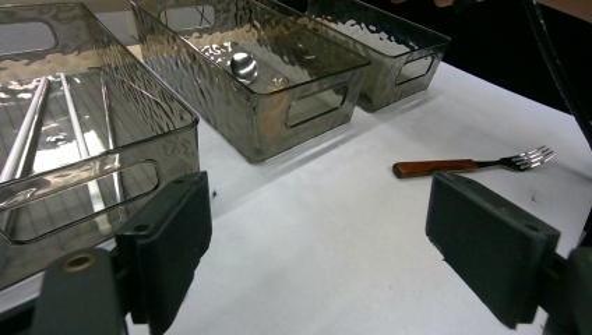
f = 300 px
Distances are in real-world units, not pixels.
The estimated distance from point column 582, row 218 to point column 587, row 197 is 0.042 meters.
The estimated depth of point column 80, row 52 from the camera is 0.354 meters.
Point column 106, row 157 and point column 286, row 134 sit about 0.159 meters from each other.
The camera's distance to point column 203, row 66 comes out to 0.286 meters.
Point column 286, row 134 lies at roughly 0.293 meters from the camera.
